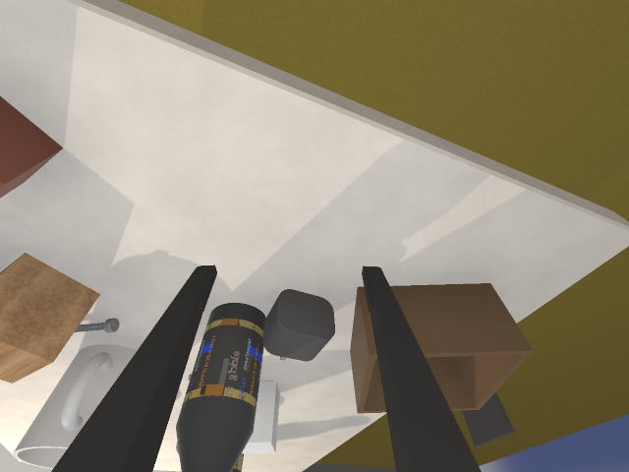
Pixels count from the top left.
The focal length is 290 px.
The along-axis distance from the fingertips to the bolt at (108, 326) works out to forty-four millimetres.
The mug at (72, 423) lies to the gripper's left.
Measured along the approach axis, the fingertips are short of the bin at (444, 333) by fifteen millimetres.
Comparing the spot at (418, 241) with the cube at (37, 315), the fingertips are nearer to the spot at (418, 241).
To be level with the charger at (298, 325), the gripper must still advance twenty-four millimetres.
